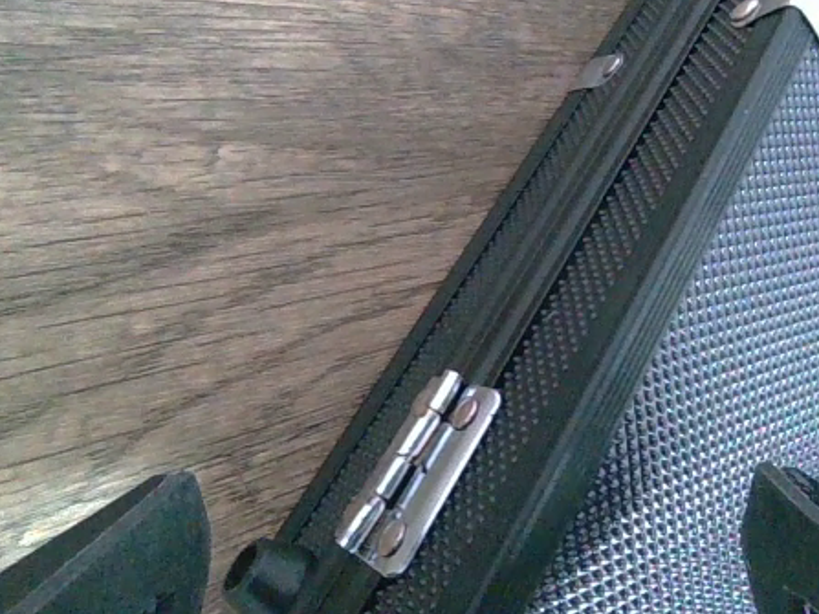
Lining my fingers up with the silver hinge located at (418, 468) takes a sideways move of 9 mm to the left.
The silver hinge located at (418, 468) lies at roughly 108 mm from the camera.
